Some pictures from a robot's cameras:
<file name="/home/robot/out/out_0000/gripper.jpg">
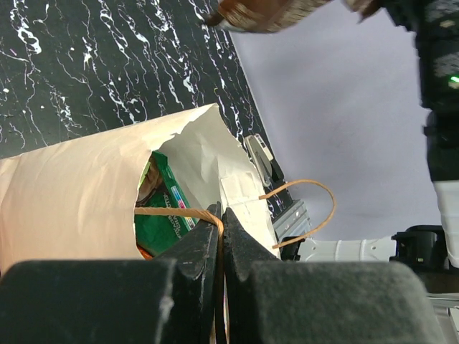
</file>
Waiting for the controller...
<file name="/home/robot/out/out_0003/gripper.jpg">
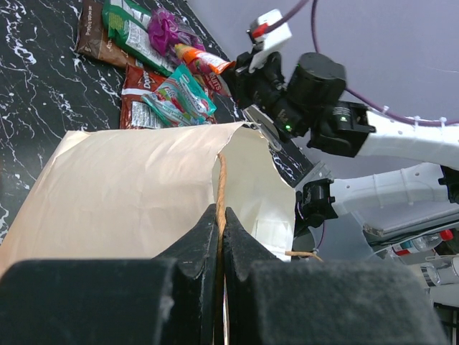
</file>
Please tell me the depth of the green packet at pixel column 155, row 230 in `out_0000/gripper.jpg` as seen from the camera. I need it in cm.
35.3
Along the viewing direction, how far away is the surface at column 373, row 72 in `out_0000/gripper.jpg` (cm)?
66.3
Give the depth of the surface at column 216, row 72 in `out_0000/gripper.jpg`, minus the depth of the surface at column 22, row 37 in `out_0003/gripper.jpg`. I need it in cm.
21.8
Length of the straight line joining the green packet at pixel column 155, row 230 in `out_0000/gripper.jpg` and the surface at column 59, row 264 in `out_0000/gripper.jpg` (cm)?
33.2
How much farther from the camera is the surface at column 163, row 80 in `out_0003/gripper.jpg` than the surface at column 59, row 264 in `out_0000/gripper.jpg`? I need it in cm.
60.8
